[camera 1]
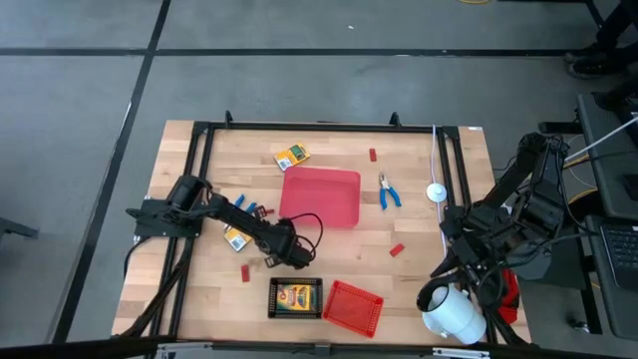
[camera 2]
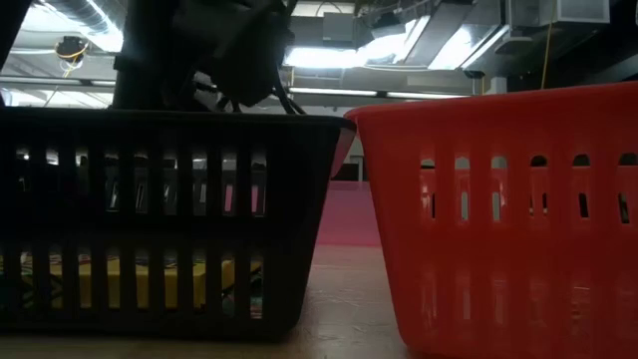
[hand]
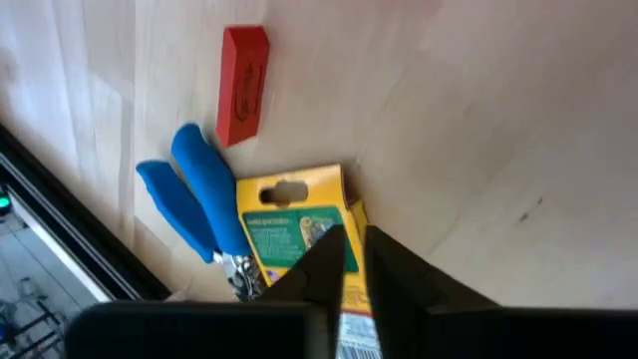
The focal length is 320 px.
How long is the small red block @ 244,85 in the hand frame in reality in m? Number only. 0.048
